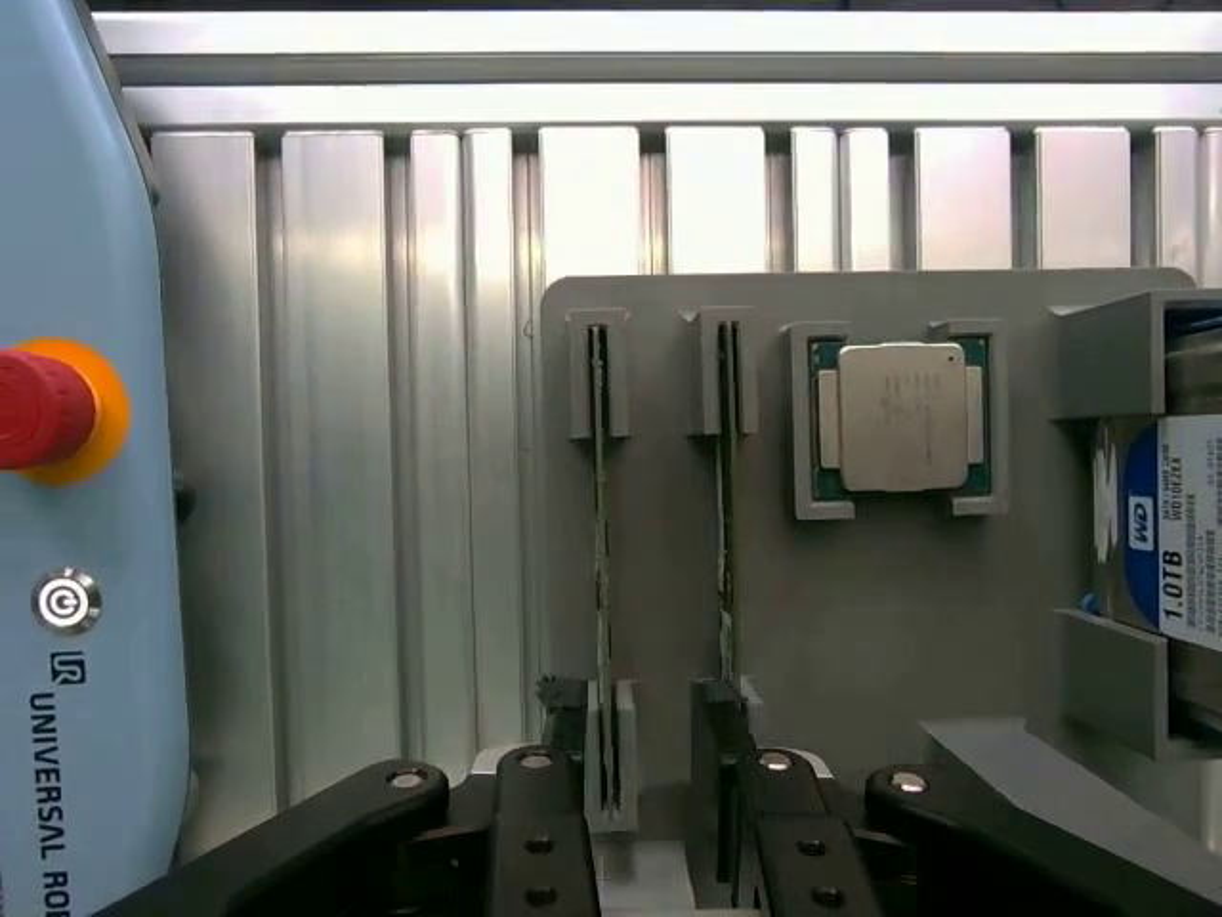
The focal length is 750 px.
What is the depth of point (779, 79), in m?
0.240
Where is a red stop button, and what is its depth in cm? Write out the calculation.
Position in the image: (39, 405)
Edge pixels: (48, 358), (48, 465)
Size in pixels = 465 − 358 = 107 px
True size ≈ 2.6 cm
Distance from the camera = focal length × true size ÷ size in pixels = 750 × 2.6 ÷ 107 = 18.2 cm
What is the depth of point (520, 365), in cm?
23.6
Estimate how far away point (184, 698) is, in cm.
20.5
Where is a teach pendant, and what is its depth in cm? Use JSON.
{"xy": [77, 575], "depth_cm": 19.4}
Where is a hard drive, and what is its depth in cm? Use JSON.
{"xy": [1169, 526], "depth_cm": 19.9}
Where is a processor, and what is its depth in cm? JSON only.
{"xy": [902, 419], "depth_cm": 21.8}
